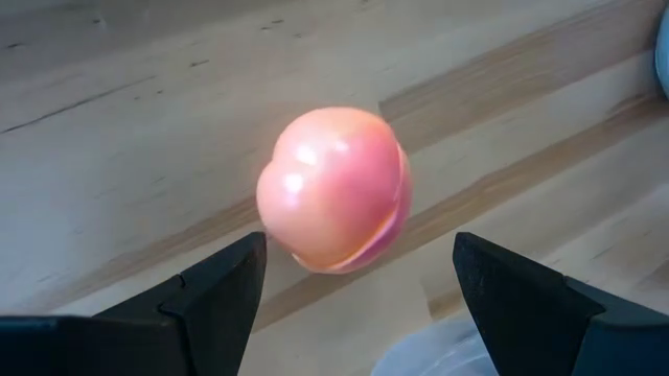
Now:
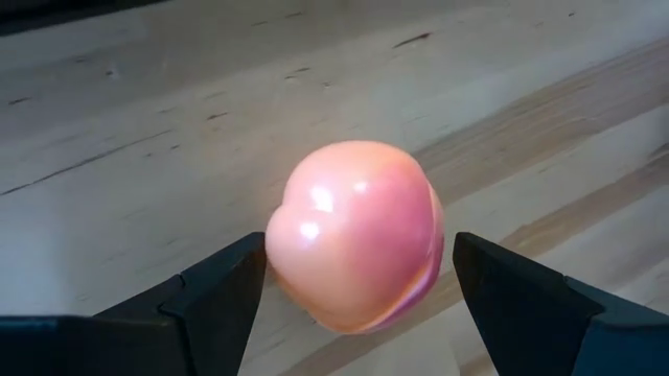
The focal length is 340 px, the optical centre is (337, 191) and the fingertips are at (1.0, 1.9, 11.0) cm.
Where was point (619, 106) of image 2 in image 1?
[582, 61]
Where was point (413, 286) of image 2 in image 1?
[382, 227]
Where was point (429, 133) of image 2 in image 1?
[396, 84]
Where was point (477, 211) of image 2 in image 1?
[441, 158]
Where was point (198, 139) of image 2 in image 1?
[180, 85]
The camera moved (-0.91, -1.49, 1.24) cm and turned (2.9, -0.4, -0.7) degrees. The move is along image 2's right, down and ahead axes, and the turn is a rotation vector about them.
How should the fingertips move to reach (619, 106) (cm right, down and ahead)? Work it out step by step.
Same point in image 1: (582, 61)
Lens distortion: small
Without the rotation = (582, 61) rotated by (-2.9, 0.4, 0.7) degrees = (583, 83)
Parallax in x = 583 - 619 = -36 px
Pixels from centre = 583 - 337 = 246 px
Depth = (focal length * move right - pixels from centre * move ahead) / parallax = (340 * (-0.91) - 246 * 1.24) / (-36) = (-309.4 - 305.04) / (-36) = -614.44 / (-36) = 17.1 cm
Right of the camera: about 14.4 cm
Down from the camera: about -4.4 cm
From the fingertips = (right, down, depth) - fingertips = (14.4, -4.4, 17.1) - (1.0, 1.9, 11.0) = (13.4, -6.3, 6.1) cm
Between the fingers? no
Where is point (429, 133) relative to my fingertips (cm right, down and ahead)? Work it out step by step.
Same point in image 1: (396, 84)
Lens distortion: small
Without the rotation = (396, 84) rotated by (-2.9, 0.4, 0.7) degrees = (399, 103)
Parallax in x = 399 - 429 = -30 px
Pixels from centre = 399 - 337 = 62 px
Depth = (focal length * move right - pixels from centre * move ahead) / parallax = (340 * (-0.91) - 62 * 1.24) / (-30) = (-309.4 - 76.88) / (-30) = -386.28 / (-30) = 12.9 cm
Right of the camera = (x - centre x) * depth / focal length = (429 - 337) * 12.9 / 340 = 3.5 cm
Down from the camera = (y - centre y) * depth / focal length = (133 - 191) * 12.9 / 340 = -2.2 cm
From the fingertips = (right, down, depth) - fingertips = (3.5, -2.2, 12.9) - (1.0, 1.9, 11.0) = (2.5, -4.1, 1.9) cm
Between the fingers? no
